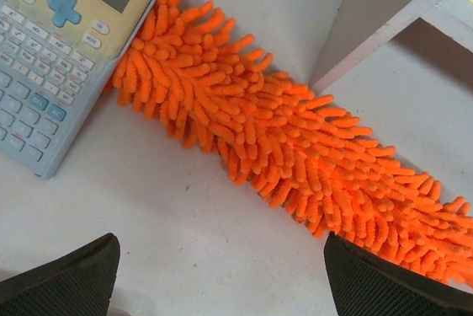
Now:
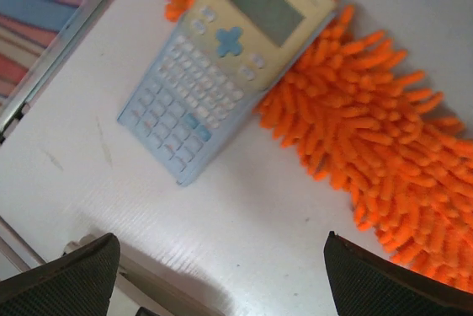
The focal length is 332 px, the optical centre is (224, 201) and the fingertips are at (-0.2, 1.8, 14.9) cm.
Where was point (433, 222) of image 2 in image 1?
[293, 156]
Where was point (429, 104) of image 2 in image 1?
[265, 63]
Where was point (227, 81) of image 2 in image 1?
[72, 52]
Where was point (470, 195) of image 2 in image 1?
[313, 128]
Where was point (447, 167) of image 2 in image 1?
[291, 108]
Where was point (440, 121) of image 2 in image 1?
[276, 75]
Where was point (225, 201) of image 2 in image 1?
[99, 188]
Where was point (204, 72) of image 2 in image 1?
[42, 44]
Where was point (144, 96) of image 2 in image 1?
out of view
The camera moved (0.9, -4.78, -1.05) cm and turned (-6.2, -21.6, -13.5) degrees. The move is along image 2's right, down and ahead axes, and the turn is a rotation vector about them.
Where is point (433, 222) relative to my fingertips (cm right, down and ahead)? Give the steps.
In image 1: (293, 156)
Lens distortion: small
Without the rotation = (293, 156) rotated by (6.2, 21.6, 13.5) degrees = (461, 145)
Disparity in y = 145 - 222 = -77 px
Pixels from centre = 145 - 201 = -56 px
Depth = (focal length · move down - pixels from centre · move ahead) / disparity = (332 · (-4.78) - (-56) · (-1.05)) / (-77) = (-1586.96 - 58.8) / (-77) = -1645.76 / (-77) = 21.4 cm
Right of the camera = (x - centre x) · depth / focal length = (433 - 224) · 21.4 / 332 = 13.5 cm
Down from the camera = (y - centre y) · depth / focal length = (222 - 201) · 21.4 / 332 = 1.4 cm
From the fingertips = (right, down, depth) - fingertips = (13.5, 1.4, 21.4) - (-0.2, 1.8, 14.9) = (13.7, -0.4, 6.5) cm
Would closing now pinch that exact spot? no
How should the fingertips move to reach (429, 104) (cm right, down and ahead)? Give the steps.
In image 1: (265, 63)
Lens distortion: small
Without the rotation = (265, 63) rotated by (6.2, 21.6, 13.5) degrees = (457, 26)
Disparity in y = 26 - 104 = -78 px
Pixels from centre = 26 - 201 = -175 px
Depth = (focal length · move down - pixels from centre · move ahead) / disparity = (332 · (-4.78) - (-175) · (-1.05)) / (-78) = (-1586.96 - 183.75) / (-78) = -1770.71 / (-78) = 22.7 cm
Right of the camera ≈ 14.2 cm
Down from the camera ≈ -6.7 cm
From the fingertips = (right, down, depth) - fingertips = (14.2, -6.7, 22.7) - (-0.2, 1.8, 14.9) = (14.4, -8.5, 7.8) cm
Would closing now pinch that exact spot? no
